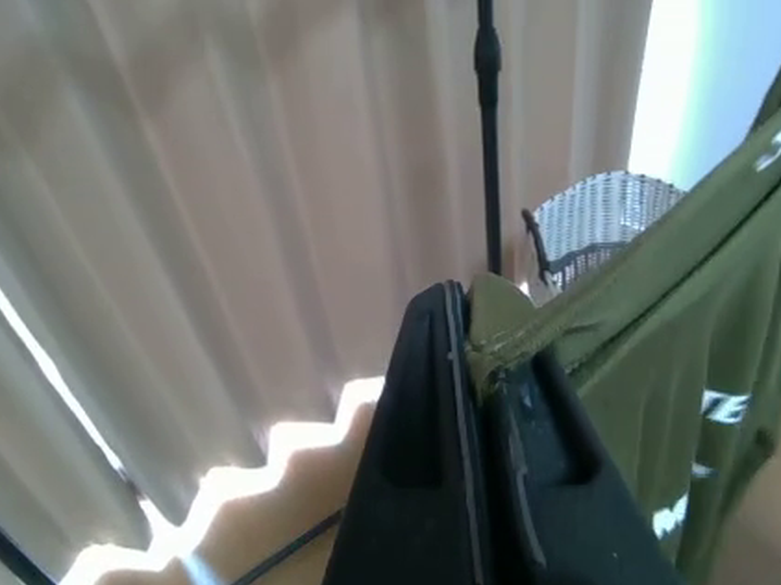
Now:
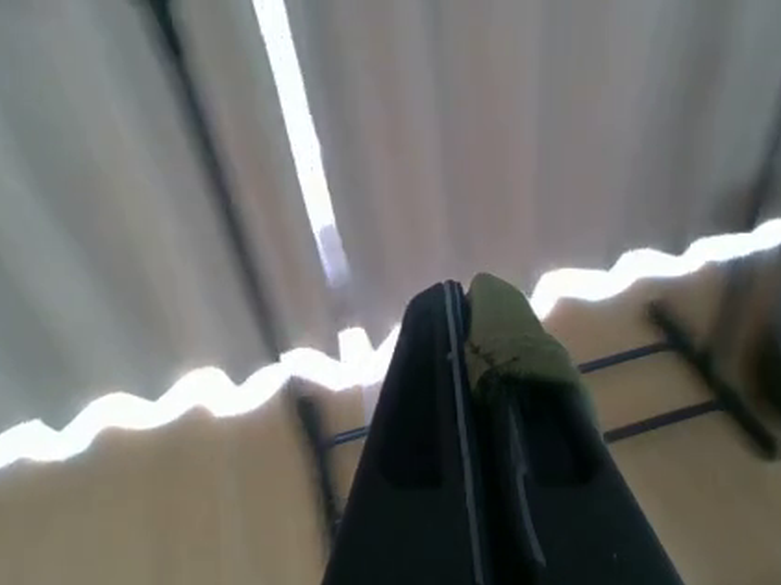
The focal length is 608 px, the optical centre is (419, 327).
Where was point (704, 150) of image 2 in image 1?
[446, 247]
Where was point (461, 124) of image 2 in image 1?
[210, 286]
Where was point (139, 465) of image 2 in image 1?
out of view
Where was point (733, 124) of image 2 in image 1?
[464, 220]
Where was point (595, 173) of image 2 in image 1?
[355, 291]
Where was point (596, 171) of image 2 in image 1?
[356, 289]
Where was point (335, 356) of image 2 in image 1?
[141, 541]
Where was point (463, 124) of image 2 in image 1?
[212, 285]
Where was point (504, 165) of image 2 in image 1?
[265, 310]
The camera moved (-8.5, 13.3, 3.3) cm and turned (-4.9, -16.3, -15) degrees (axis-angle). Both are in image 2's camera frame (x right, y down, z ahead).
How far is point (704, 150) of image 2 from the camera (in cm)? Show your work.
Match in image 1: (446, 247)
Lens distortion: small
Without the rotation = (446, 247) rotated by (4.9, 16.3, 15) degrees = (655, 221)
Parallax in y = 221 − 150 = 71 px
Pixels from centre = 221 − 327 = -106 px
Depth = (focal length × move down − pixels from centre × move ahead) / parallax = (608 × 13.3 − (-106) × 3.3) / 71 = (8086.4 − (-349.8)) / 71 = 8436.2 / 71 = 118.8 cm
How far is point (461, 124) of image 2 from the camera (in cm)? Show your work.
Match in image 1: (210, 286)
Lens distortion: small
Without the rotation = (210, 286) rotated by (4.9, 16.3, 15) degrees = (411, 208)
Parallax in y = 208 − 124 = 84 px
Pixels from centre = 208 − 327 = -119 px
Depth = (focal length × move down − pixels from centre × move ahead) / parallax = (608 × 13.3 − (-119) × 3.3) / 84 = (8086.4 − (-392.7)) / 84 = 8479.1 / 84 = 100.9 cm
